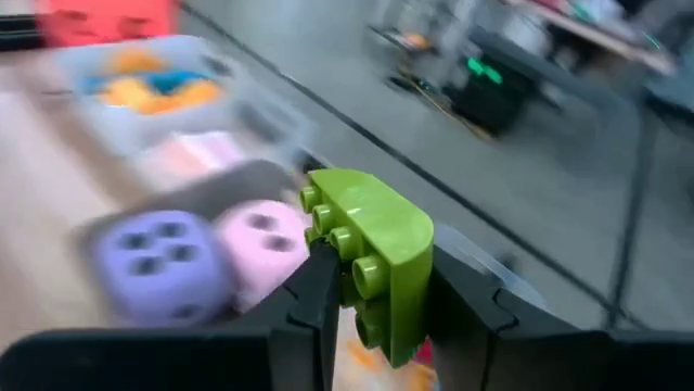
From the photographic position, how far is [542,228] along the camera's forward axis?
2.040 metres

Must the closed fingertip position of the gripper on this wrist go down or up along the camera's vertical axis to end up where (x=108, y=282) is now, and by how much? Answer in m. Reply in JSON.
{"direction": "down", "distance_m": 0.043}

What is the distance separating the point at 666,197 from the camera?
2.787 metres

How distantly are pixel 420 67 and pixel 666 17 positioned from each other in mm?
1693

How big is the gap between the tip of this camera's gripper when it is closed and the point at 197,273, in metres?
0.210

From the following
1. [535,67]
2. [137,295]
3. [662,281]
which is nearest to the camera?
[137,295]

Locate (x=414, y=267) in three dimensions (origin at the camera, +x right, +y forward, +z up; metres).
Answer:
(0.016, 0.081, -0.016)

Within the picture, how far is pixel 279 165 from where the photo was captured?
1.306 feet

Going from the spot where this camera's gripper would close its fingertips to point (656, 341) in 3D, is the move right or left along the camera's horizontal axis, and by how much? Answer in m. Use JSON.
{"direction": "right", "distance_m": 0.020}

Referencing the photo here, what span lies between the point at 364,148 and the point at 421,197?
45.9cm

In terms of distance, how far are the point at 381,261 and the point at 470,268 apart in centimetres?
2.2

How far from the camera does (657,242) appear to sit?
7.488 ft

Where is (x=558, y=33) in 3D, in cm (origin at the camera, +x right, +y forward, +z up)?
(167.5, 277.1, 130.2)

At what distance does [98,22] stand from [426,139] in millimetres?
2121

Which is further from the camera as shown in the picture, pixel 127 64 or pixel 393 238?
pixel 127 64

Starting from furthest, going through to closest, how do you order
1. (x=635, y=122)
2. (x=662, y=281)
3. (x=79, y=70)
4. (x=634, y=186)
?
1. (x=635, y=122)
2. (x=634, y=186)
3. (x=662, y=281)
4. (x=79, y=70)

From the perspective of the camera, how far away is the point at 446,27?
3.260 m

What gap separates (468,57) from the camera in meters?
2.619

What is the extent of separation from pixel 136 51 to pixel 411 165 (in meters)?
1.774

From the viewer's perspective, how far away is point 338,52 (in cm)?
301.1

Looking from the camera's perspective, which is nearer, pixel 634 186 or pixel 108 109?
pixel 108 109

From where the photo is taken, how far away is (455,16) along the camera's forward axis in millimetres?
3182

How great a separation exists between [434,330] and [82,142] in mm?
511

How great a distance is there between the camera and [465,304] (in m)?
0.069

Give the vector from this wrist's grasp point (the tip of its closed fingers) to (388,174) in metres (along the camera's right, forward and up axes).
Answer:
(0.223, 1.884, 0.151)

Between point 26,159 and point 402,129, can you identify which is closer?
point 26,159

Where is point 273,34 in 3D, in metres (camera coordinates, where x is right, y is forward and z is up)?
(-0.611, 2.936, 1.364)
